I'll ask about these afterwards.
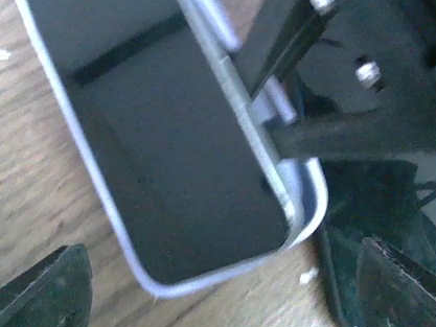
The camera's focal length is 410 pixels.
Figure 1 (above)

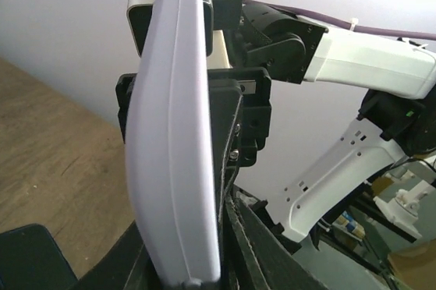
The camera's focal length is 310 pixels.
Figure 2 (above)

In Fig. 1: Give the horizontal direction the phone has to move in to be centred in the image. right
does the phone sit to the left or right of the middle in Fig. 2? left
